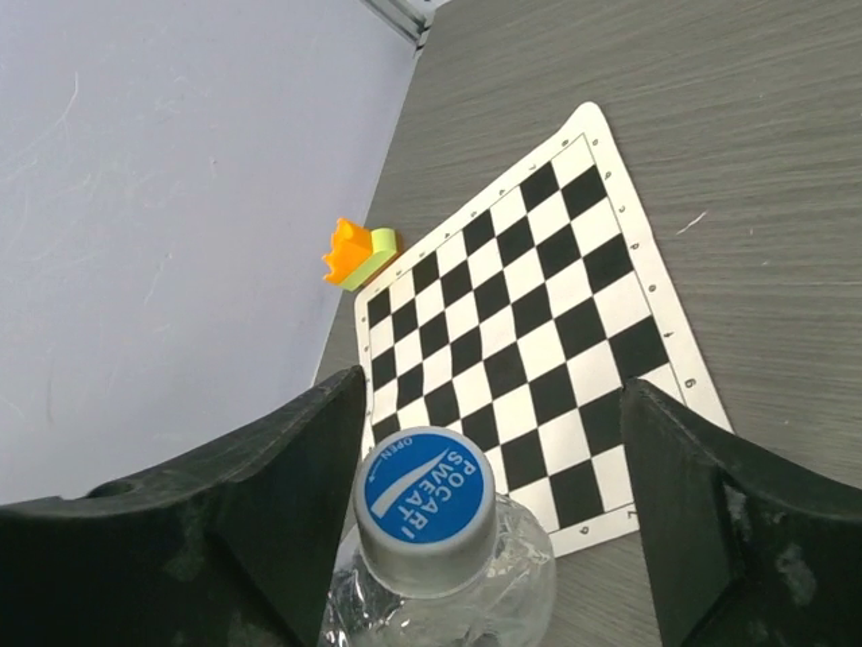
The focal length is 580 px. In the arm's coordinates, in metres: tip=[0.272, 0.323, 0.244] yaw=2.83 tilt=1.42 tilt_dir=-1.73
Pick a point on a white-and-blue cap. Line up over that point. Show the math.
White-and-blue cap: at (424, 477)
Where the gripper would land: (800, 507)
Error right in the image: about 0.004 m
Error up in the image: about -0.026 m, ignoring height (the point only appears above the landing spot because of the viewpoint)
Image right, in the arm's axes = (cos(yaw), sin(yaw)) = (cos(2.83), sin(2.83)) = (-0.952, 0.307)
Image up, in the arm's axes = (-sin(yaw), cos(yaw)) = (-0.307, -0.952)
Move = error right * image right + error up * image up = 0.004 * (-0.952, 0.307) + (-0.026) * (-0.307, -0.952) = (0.004, 0.026) m
Goal = tip + move = (0.272, 0.323) + (0.004, 0.026) = (0.276, 0.349) m
Distance to move = sqrt(0.004^2 + 0.026^2) = 0.026 m
Lined up already (within 0.02 m)? 0.026 >= 0.02, so no
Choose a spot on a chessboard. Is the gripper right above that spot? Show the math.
Chessboard: at (520, 313)
Where the gripper would land: (800, 507)
Error right in the image: about -0.176 m
Error up in the image: about 0.170 m
Image right, in the arm's axes = (cos(yaw), sin(yaw)) = (cos(2.83), sin(2.83)) = (-0.952, 0.307)
Image up, in the arm's axes = (-sin(yaw), cos(yaw)) = (-0.307, -0.952)
Move = error right * image right + error up * image up = -0.176 * (-0.952, 0.307) + 0.170 * (-0.307, -0.952) = (0.115, -0.216) m
Goal = tip + move = (0.272, 0.323) + (0.115, -0.216) = (0.387, 0.107) m
Distance to move = sqrt(0.115^2 + (-0.216)^2) = 0.245 m
Lined up (within 0.02 m)? 0.245 >= 0.02, so no
